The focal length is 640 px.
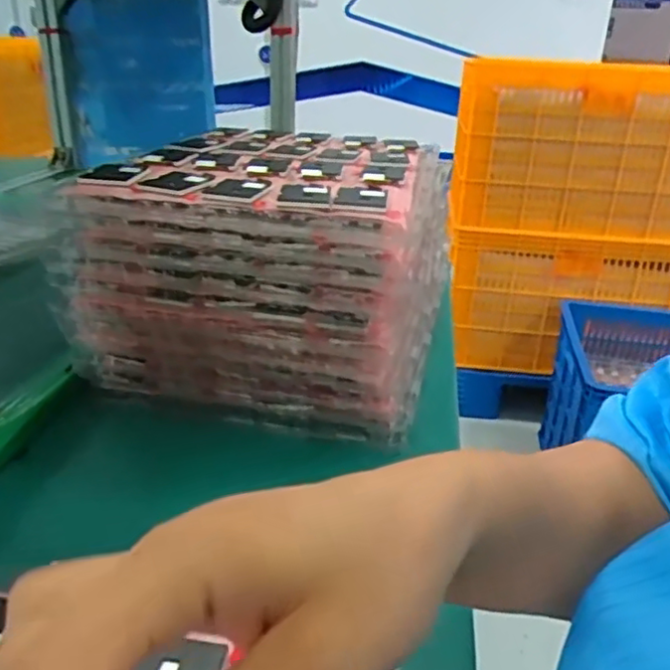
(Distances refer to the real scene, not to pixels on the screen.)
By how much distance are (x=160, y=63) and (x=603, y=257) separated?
1.083 meters

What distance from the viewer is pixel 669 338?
158.5 cm

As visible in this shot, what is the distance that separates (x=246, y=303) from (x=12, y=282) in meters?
0.312

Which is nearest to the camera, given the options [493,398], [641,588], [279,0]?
[641,588]

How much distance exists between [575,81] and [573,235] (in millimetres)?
354

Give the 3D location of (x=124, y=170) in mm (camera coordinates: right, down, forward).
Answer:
(-149, -117, 456)

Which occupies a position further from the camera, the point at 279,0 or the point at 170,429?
the point at 279,0

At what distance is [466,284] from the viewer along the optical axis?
1608mm

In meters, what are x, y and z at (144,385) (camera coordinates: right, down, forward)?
(-0.141, 0.037, 0.477)

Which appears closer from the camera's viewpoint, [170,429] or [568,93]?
[170,429]

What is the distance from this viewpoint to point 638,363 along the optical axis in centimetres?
156.1

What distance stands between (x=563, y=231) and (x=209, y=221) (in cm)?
129.3

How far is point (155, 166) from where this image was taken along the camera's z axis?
0.488 meters

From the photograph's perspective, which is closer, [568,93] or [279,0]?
[279,0]

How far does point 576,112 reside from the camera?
1390 millimetres

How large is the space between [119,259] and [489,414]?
1.444 metres

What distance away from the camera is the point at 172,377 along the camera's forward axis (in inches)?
18.44

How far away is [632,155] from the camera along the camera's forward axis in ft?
4.617

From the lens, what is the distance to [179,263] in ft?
1.409

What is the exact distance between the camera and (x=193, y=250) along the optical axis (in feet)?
1.390

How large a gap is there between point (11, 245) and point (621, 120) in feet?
4.087

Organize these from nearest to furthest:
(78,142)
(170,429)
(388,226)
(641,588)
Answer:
(641,588) → (388,226) → (170,429) → (78,142)

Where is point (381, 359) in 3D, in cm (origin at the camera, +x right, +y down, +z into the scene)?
(3.1, 1.6, 42.8)
